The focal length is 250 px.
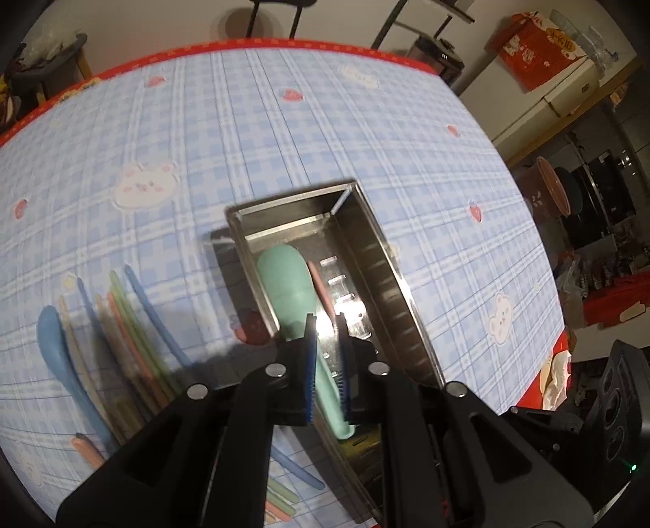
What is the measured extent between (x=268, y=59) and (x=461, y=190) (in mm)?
320

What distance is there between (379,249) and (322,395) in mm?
105

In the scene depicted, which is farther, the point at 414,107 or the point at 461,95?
the point at 461,95

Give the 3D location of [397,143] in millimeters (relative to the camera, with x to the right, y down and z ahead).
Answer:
(87, -142, 271)

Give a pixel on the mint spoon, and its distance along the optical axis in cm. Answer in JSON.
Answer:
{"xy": [293, 293], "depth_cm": 15.5}

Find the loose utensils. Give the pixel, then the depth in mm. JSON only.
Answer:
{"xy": [122, 325], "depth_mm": 131}

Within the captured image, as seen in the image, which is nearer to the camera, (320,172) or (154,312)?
(154,312)

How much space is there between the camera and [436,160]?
0.29m

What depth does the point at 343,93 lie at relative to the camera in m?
0.28

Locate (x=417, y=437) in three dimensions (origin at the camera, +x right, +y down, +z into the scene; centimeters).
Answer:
(2.3, 4.4, 4.8)

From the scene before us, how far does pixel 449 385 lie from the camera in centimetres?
6.6

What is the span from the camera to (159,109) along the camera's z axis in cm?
18.9

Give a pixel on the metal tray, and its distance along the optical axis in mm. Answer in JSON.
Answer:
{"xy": [390, 260], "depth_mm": 169}

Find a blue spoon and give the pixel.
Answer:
(53,329)

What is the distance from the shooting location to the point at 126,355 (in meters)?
0.13

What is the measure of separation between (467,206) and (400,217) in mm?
122

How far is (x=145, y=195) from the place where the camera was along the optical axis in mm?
164

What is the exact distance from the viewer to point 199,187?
0.18m

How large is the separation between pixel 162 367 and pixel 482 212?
0.39 metres

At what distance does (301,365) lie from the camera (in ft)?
0.27

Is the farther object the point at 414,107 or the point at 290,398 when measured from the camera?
the point at 414,107
